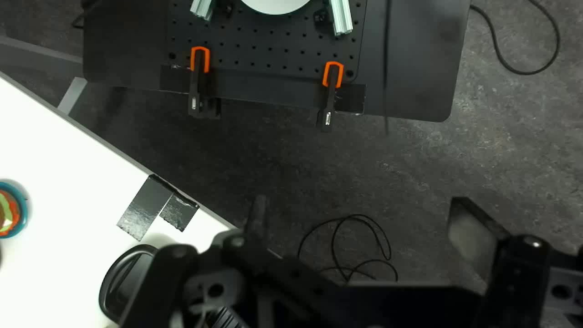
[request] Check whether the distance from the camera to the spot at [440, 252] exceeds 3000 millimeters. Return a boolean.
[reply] false
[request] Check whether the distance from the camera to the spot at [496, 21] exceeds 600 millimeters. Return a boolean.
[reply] true
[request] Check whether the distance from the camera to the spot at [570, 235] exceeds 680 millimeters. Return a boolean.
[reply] true
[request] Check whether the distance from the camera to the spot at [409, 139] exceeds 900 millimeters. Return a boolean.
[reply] true
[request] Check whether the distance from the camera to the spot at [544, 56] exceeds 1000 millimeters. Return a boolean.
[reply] true
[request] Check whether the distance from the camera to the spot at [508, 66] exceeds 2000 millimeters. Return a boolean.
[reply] false
